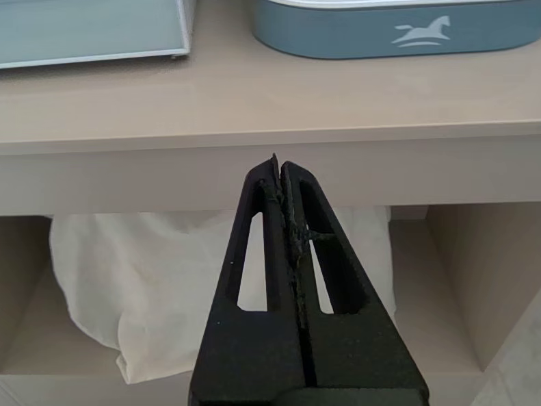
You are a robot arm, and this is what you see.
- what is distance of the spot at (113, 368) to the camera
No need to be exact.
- 29in
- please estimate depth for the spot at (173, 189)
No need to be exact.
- 17in
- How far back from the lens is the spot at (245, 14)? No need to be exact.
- 22in
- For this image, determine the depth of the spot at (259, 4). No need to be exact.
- 18in
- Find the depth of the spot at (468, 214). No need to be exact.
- 31in
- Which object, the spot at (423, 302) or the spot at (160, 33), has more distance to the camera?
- the spot at (423, 302)
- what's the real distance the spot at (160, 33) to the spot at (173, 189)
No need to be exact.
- 6in
